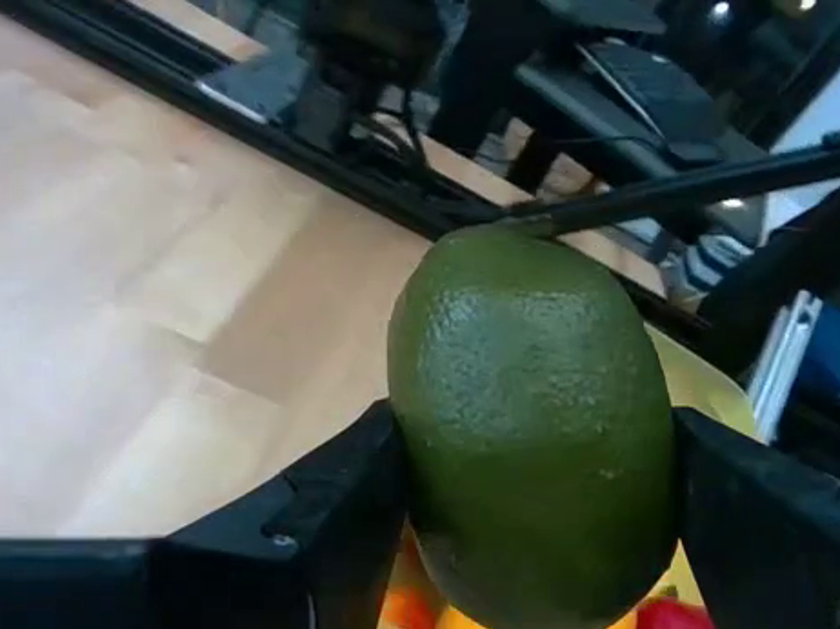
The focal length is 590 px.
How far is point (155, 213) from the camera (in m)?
0.325
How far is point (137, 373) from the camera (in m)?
0.251
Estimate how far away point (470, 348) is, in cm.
9.2
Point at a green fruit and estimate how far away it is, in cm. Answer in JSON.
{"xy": [530, 400], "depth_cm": 8.8}
